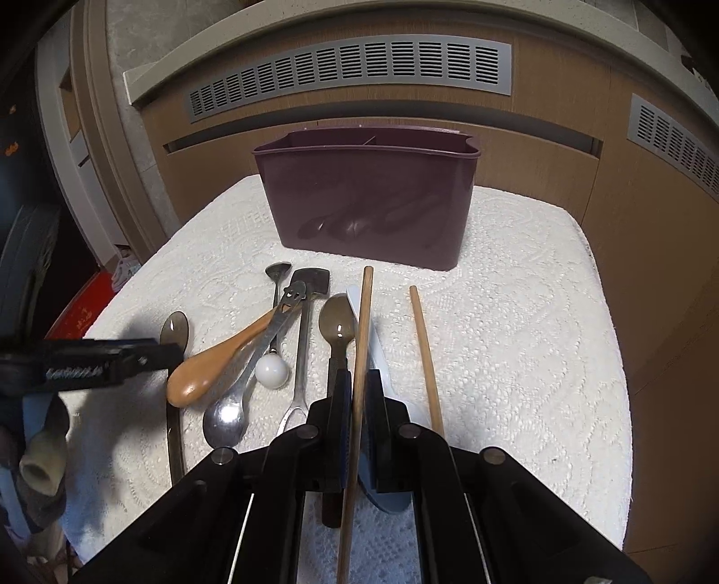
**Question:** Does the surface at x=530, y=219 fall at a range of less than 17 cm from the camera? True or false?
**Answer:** False.

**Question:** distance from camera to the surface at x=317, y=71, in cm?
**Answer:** 29.8

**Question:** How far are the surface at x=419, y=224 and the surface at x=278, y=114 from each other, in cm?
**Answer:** 36.2

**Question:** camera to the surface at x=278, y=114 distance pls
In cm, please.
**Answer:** 37.6

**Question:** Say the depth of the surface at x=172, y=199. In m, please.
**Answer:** 0.596

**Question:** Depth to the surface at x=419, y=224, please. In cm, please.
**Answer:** 20.3

